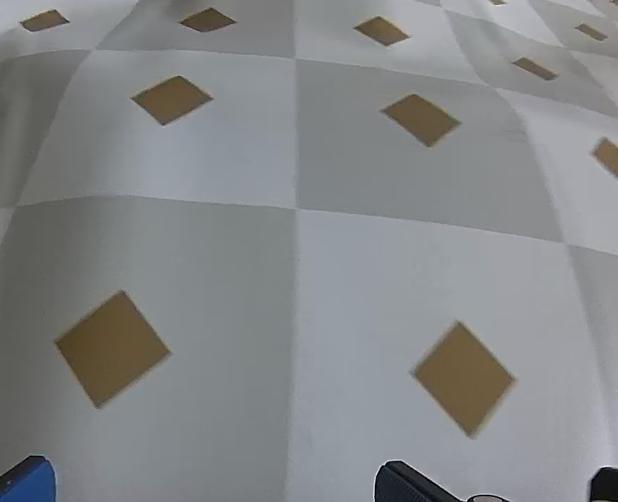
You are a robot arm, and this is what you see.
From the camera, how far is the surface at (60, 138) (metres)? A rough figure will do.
approx. 0.32 metres

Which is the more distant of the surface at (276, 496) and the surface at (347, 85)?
the surface at (347, 85)

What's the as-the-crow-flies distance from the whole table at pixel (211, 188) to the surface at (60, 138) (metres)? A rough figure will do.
approx. 0.12 metres

